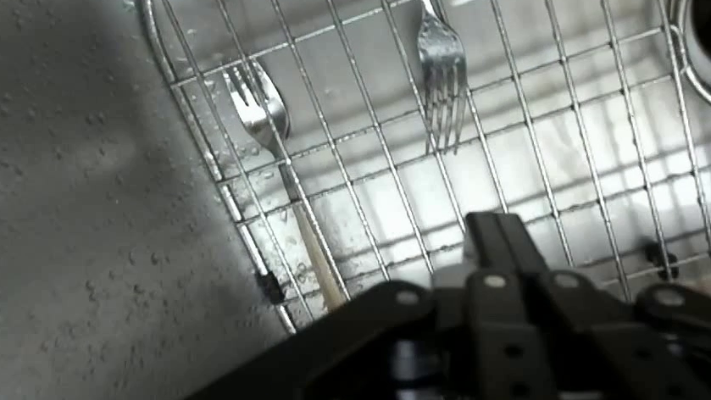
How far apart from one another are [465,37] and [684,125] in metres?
0.138

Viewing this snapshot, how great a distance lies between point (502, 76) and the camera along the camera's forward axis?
351mm

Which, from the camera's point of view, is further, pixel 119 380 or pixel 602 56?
pixel 602 56

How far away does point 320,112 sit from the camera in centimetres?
35.2

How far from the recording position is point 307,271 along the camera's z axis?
0.399 m

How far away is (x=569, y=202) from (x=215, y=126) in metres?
0.217

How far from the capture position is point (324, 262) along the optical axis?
397 mm

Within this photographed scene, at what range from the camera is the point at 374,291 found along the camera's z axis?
12.2cm

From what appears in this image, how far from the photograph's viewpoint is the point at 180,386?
304 millimetres

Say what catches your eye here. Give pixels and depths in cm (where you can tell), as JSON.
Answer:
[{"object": "sink", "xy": [61, 117], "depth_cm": 27.5}, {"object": "fork", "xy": [441, 58], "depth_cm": 33.5}, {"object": "wire grid", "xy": [378, 126]}]

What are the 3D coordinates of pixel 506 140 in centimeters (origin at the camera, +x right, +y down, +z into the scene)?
(8.9, -3.5, 36.4)

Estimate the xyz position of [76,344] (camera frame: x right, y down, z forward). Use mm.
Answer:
(-108, 56, 247)

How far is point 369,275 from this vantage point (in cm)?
40.3

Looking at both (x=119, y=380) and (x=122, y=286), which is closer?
(x=119, y=380)

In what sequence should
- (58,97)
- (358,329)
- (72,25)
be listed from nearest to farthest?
(358,329)
(58,97)
(72,25)

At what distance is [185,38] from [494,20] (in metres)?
0.172

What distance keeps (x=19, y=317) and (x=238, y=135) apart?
0.567 ft

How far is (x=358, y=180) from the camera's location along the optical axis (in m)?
0.376
